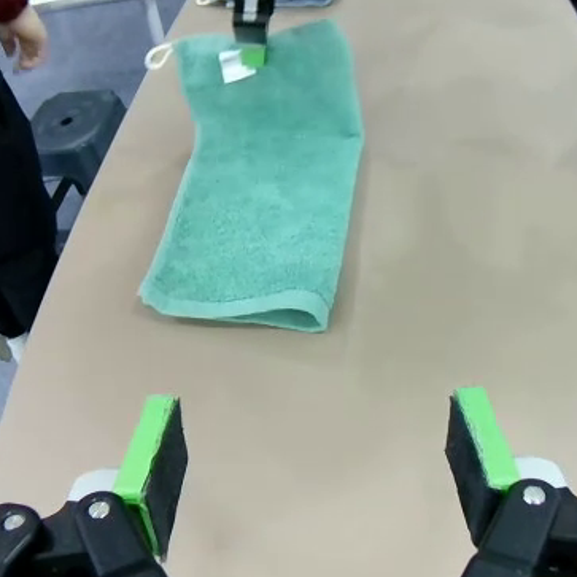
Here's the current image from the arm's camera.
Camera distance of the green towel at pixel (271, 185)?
About 21.8 in from the camera.
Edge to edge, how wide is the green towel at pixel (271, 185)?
My estimate is 6.8 in.
